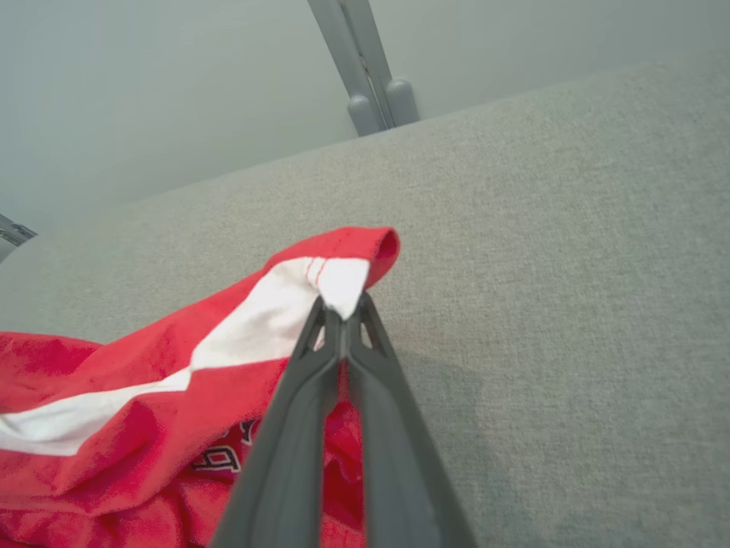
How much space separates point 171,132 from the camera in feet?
2.176

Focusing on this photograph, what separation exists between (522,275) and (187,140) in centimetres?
67.9

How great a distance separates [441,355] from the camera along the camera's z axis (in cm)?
20.6

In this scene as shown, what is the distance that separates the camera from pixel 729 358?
16.9 cm

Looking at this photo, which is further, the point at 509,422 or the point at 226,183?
the point at 226,183

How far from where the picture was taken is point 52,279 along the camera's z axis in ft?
1.303

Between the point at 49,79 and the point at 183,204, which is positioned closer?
the point at 183,204

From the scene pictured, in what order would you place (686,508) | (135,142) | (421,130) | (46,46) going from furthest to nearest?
1. (135,142)
2. (46,46)
3. (421,130)
4. (686,508)

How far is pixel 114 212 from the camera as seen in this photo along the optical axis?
17.24 inches

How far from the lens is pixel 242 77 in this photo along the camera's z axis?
1.880 ft

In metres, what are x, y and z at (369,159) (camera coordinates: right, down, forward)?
(0.003, -0.098, 0.323)

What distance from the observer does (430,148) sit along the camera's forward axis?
1.000ft

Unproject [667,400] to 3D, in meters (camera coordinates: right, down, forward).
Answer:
(0.129, 0.054, 0.168)

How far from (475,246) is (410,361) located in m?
0.082

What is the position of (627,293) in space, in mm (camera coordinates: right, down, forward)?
(130, 10, 196)

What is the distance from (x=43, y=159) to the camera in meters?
0.715

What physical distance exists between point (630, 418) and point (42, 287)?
548mm

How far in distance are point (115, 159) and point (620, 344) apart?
0.874m

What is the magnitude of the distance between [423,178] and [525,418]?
0.579 ft

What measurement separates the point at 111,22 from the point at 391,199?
0.546 metres

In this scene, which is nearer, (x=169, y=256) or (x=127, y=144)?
(x=169, y=256)

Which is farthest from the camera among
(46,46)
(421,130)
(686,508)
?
(46,46)

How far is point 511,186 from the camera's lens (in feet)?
0.834
